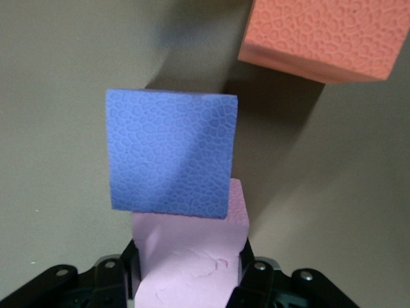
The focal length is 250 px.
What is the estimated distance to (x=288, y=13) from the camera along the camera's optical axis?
95 mm

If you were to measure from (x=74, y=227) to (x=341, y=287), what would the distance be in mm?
223

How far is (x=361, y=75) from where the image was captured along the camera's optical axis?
0.104 meters

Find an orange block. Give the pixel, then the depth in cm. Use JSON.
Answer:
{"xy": [323, 38], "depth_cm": 9.7}

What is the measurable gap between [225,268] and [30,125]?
0.545 feet

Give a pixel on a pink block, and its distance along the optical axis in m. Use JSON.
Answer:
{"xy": [192, 253], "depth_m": 0.130}

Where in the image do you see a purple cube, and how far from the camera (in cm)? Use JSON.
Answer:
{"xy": [172, 154], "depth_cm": 11.4}

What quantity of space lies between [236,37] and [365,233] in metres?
0.172

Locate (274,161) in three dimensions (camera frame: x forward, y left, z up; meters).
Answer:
(0.176, -0.048, -0.004)

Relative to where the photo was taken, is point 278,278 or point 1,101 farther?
point 1,101

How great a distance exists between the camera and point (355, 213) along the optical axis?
0.184 meters

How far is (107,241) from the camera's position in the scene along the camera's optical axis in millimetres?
201

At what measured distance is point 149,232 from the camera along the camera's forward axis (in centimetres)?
12.7

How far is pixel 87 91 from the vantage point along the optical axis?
169 millimetres

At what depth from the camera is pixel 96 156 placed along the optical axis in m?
0.181

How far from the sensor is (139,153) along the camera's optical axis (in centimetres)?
11.4

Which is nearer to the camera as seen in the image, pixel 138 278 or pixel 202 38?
pixel 138 278

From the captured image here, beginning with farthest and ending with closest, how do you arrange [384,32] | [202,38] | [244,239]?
[202,38] → [244,239] → [384,32]

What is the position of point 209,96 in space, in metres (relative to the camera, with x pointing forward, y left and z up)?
(0.107, -0.001, 0.026)

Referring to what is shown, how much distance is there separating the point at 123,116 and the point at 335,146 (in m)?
0.140
